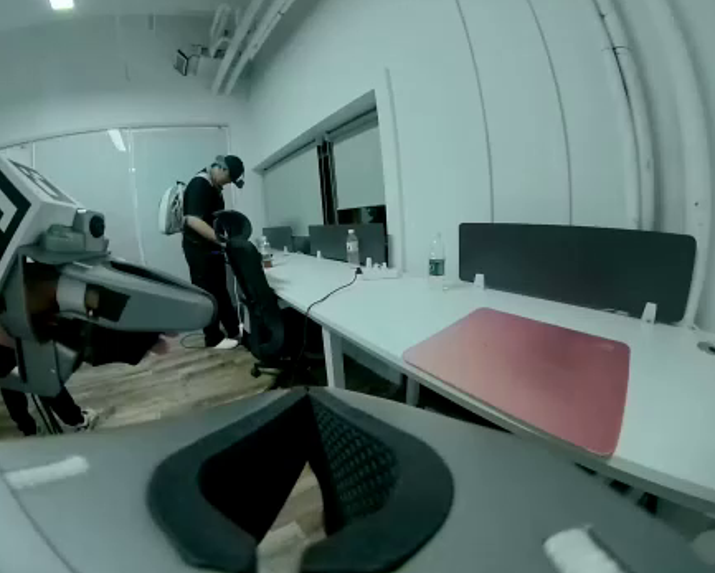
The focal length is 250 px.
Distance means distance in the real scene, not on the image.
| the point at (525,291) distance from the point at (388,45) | 4 ft |
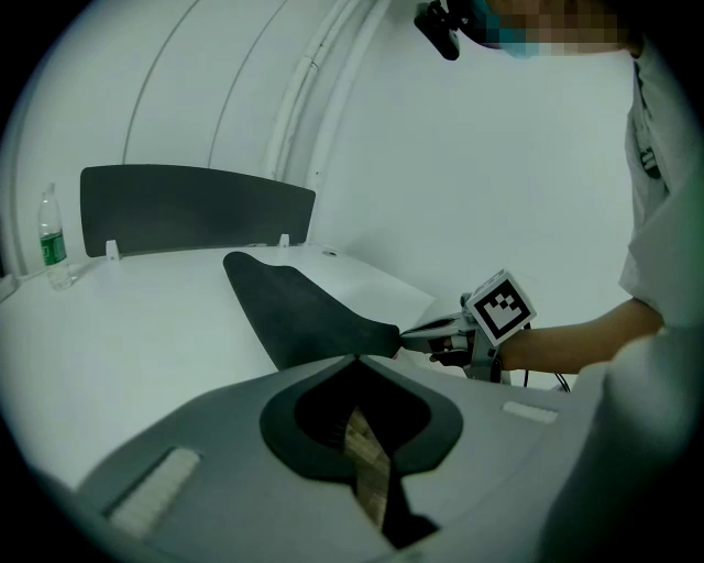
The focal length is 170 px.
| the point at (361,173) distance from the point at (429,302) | 2 ft |
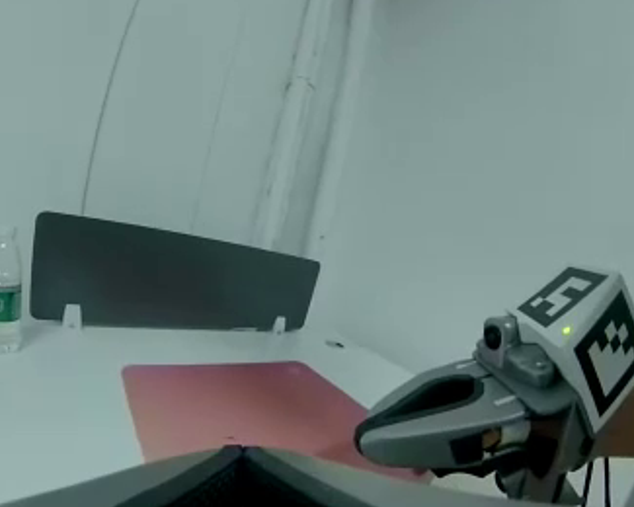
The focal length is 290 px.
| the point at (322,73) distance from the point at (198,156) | 2 ft |
